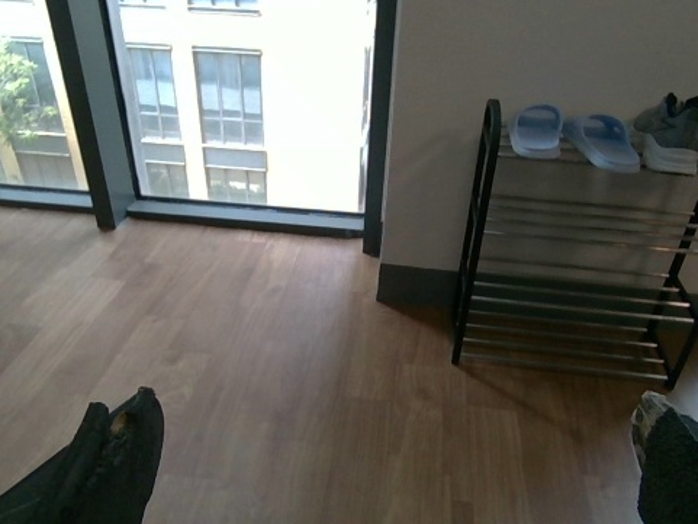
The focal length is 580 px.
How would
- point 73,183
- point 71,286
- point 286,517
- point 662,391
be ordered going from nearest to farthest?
point 286,517 < point 662,391 < point 71,286 < point 73,183

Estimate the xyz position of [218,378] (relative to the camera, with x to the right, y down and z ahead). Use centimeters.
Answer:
(-25.9, 23.1, 113.9)

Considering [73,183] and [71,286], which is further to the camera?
[73,183]

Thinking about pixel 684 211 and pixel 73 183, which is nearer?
pixel 684 211

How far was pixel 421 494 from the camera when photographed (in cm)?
91.0

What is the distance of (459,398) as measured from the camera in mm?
1093

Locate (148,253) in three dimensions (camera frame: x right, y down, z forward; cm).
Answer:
(-54.5, -2.3, 157.0)

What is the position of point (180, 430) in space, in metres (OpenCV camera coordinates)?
(-0.302, 0.302, 1.021)

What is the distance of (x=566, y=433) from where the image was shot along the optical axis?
101.9 centimetres

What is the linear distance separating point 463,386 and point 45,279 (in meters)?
1.058

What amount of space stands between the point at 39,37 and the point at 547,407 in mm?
1775

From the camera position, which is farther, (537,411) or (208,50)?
(208,50)

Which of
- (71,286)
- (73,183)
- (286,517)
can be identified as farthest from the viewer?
(73,183)

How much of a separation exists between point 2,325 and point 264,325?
590mm

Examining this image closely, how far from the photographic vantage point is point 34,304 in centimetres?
134.8

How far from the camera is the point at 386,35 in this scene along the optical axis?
128.8 centimetres

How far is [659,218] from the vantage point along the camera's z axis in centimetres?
121.1

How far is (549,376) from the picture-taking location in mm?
1148

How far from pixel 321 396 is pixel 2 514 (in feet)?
3.456

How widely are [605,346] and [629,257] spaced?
0.661 ft

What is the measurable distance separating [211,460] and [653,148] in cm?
95.3

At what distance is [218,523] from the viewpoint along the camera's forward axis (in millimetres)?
864

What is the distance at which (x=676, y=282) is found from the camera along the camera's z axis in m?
1.274
